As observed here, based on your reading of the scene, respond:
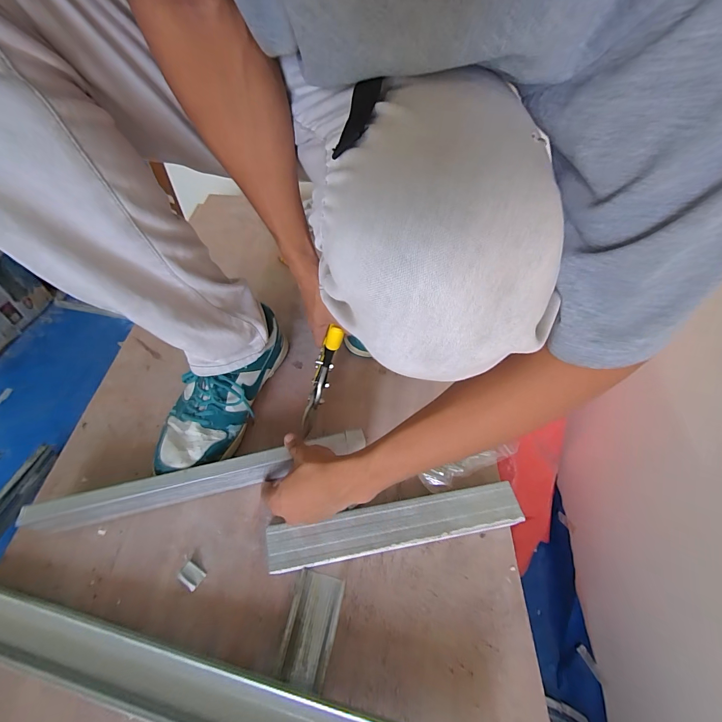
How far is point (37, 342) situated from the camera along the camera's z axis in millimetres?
1465

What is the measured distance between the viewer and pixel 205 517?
0.42m

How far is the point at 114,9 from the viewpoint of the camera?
238 millimetres

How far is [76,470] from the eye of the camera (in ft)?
1.49

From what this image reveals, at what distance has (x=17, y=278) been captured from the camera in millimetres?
1441

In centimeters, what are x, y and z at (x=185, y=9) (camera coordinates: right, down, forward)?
(-11.8, -23.5, 22.9)

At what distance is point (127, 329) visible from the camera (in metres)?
1.50

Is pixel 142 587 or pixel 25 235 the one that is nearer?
pixel 25 235

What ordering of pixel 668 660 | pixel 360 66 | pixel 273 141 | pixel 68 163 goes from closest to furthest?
pixel 360 66
pixel 68 163
pixel 273 141
pixel 668 660

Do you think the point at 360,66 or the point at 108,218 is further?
the point at 108,218

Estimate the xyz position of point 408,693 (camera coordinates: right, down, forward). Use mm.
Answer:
(46, 327, 337)

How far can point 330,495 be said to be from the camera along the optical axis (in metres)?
0.33

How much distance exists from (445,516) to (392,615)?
121mm

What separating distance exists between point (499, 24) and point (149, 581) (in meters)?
0.55

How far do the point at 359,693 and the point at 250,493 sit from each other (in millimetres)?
236

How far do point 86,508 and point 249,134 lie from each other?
1.402 ft

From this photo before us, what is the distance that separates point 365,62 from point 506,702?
541mm

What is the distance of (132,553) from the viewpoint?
1.311 feet

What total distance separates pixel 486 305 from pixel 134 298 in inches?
12.38

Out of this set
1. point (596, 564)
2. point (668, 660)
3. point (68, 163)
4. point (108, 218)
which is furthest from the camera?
point (596, 564)

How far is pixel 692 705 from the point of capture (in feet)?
1.89

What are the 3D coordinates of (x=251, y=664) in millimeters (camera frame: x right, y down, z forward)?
(-111, 307, 346)

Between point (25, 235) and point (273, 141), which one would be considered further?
point (273, 141)
